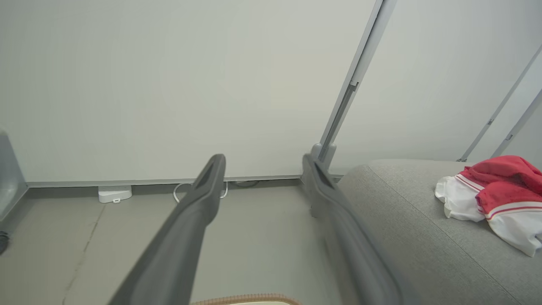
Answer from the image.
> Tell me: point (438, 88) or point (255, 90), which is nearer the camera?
It looks like point (255, 90) is nearer.
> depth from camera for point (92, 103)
Close to 19.9 in.
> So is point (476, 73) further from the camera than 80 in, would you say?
no
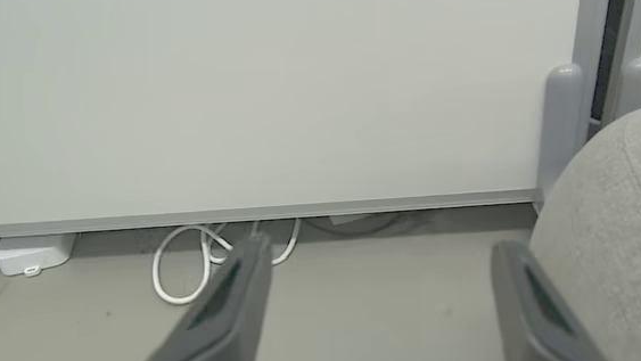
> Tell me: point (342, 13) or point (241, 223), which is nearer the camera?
It looks like point (342, 13) is nearer.
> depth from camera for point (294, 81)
Close to 24.7 in.
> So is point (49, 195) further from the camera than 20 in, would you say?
yes
